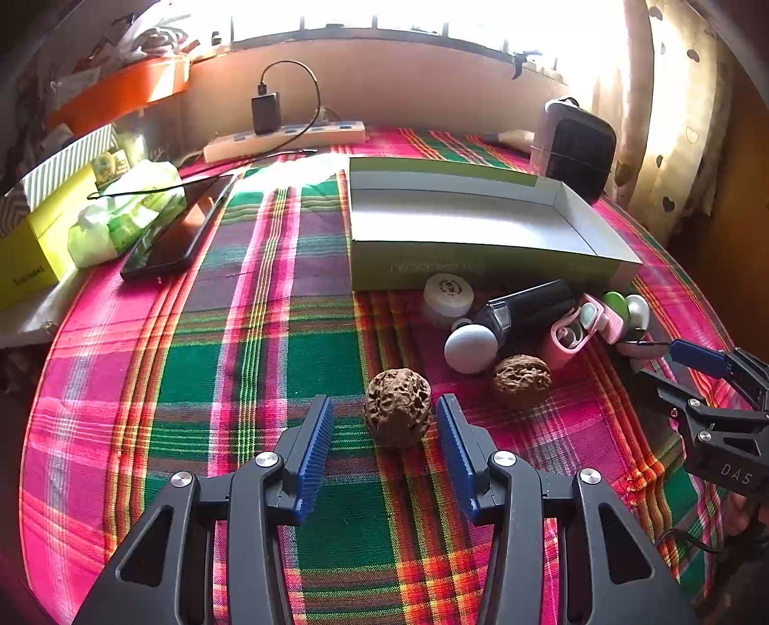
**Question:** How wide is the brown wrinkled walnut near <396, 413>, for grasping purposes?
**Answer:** about 2.5 cm

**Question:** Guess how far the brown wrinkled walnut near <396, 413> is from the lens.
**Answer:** about 10.0 cm

